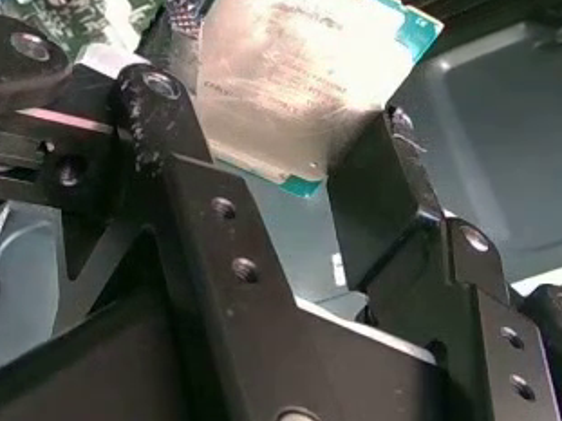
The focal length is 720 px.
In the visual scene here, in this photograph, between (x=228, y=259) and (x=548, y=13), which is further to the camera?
(x=548, y=13)

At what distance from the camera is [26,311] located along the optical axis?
1.111 feet

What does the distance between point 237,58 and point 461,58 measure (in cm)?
21.9

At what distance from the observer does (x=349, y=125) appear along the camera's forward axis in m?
0.150

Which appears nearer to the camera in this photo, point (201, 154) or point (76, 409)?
point (76, 409)

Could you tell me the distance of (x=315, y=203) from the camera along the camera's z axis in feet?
0.998

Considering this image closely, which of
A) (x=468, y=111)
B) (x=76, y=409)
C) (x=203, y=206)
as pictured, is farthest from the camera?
(x=468, y=111)

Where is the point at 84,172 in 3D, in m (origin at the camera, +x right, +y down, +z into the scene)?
(-0.031, -0.006, 0.111)

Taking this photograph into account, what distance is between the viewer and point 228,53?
13.8 centimetres

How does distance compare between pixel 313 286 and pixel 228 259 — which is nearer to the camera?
pixel 228 259

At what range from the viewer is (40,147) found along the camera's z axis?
10.6 centimetres

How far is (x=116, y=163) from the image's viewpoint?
0.109 m

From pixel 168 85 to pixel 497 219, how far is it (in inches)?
6.82

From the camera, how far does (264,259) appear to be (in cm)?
8.4

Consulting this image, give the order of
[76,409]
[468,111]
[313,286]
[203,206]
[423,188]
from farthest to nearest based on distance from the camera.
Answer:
[468,111], [313,286], [423,188], [203,206], [76,409]

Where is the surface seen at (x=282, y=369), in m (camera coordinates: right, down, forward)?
(0.000, 0.015, 0.071)

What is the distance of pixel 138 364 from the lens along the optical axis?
0.233 ft

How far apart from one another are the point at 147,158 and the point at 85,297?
0.82 inches

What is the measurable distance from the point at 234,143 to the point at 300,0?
33mm

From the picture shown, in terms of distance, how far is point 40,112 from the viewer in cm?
10.2

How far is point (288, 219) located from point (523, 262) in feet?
0.333

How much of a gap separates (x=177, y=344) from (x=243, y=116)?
7.9 centimetres

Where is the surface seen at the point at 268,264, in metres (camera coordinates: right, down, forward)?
(-0.002, 0.006, 0.084)
